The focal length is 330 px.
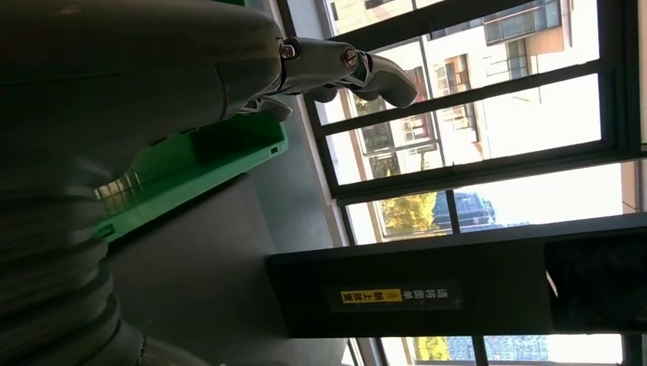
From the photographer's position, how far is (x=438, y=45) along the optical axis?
2757 mm

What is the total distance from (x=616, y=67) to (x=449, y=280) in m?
2.852

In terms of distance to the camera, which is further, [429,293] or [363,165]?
[363,165]

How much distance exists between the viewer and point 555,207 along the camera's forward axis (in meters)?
2.953

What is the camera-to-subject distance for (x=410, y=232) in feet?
11.078

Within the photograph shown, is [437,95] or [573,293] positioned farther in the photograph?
[437,95]

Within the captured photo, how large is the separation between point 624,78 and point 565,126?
457 millimetres

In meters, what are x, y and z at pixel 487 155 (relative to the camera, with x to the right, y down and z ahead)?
(1.414, -0.212, 2.843)

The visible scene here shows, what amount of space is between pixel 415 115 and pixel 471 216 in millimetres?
1124

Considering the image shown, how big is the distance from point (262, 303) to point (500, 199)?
3.072 m

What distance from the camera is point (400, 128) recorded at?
3.011m

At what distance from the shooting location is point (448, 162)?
295.8 cm

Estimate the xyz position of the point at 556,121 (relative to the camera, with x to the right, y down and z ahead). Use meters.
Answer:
(1.860, -0.470, 2.608)

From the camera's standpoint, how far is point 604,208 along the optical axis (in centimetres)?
287.6

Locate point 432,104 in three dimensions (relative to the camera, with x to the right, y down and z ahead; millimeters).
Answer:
(951, -661, 2872)

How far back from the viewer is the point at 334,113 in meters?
3.130

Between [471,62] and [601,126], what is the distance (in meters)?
1.093

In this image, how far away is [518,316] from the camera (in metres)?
0.423

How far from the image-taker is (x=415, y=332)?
1.571 feet

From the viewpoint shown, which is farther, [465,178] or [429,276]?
[465,178]

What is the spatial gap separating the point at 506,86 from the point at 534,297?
8.920ft
